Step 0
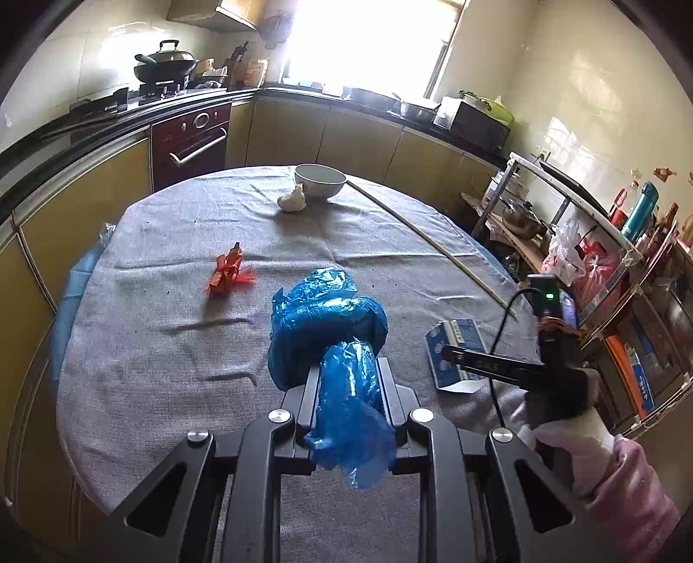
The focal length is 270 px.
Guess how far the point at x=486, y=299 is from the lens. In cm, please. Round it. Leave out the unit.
46
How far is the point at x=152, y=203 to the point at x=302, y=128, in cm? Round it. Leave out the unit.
115
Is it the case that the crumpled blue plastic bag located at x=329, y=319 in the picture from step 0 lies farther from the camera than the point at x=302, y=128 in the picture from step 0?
No
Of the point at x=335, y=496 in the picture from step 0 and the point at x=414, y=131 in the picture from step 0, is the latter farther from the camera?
Yes
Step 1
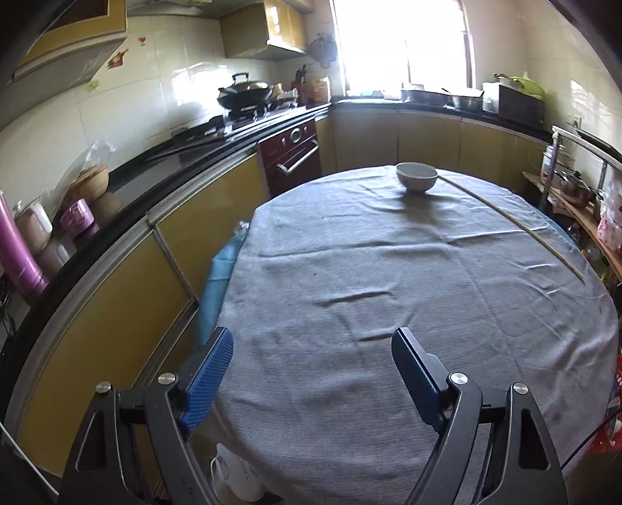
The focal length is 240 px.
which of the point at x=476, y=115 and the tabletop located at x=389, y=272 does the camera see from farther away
point at x=476, y=115
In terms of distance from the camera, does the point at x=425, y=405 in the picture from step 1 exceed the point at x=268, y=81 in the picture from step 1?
No
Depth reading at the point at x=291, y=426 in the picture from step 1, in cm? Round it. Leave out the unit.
21
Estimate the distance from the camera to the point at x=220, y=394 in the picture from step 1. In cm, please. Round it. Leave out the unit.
24
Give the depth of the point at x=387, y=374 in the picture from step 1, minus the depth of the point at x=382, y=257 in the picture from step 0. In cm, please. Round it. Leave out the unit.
-22
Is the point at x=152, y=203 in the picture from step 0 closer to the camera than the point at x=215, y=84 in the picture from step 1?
Yes
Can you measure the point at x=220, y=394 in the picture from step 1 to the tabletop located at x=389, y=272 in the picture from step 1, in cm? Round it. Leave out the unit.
29
